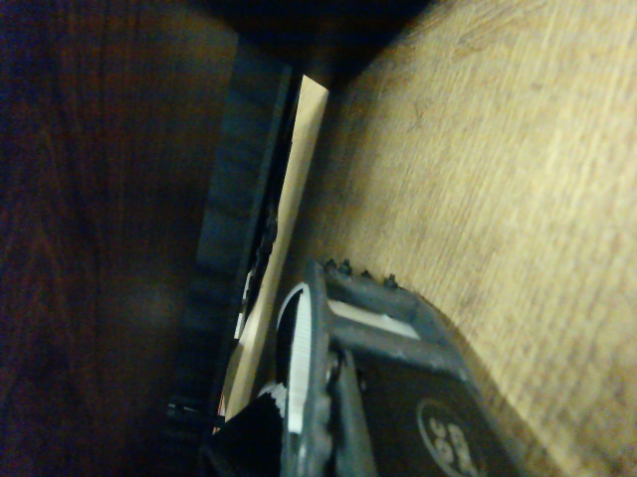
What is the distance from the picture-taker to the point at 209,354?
0.479 meters

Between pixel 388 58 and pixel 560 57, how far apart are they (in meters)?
0.108

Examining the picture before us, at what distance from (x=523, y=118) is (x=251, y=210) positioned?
1.446ft

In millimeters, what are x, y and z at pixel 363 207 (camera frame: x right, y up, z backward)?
(32, 4, -138)

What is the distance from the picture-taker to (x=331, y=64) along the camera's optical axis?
0.230 meters

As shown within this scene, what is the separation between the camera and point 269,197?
1.601 feet

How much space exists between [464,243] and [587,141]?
0.102ft

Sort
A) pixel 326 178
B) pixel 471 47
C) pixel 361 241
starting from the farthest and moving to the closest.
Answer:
pixel 326 178 > pixel 361 241 > pixel 471 47

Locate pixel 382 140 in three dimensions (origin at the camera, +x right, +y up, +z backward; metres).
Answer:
(0.040, 0.035, -0.136)

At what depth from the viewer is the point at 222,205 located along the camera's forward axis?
0.481 m

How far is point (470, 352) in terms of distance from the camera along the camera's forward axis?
6.4 cm

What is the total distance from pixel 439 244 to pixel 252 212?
1.384 ft

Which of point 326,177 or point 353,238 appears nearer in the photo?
point 353,238

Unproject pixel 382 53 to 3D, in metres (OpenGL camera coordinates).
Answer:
(0.048, 0.091, -0.165)

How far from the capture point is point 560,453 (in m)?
0.044

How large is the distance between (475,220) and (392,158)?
0.055 metres

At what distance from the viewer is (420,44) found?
12.3 cm

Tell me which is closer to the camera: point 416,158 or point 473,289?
point 473,289

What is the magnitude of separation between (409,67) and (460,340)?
0.365 feet

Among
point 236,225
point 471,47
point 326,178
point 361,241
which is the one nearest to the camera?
point 471,47

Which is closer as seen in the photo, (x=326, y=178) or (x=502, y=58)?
(x=502, y=58)

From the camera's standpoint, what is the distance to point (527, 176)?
0.061 m

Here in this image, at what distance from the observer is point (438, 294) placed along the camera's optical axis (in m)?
0.078
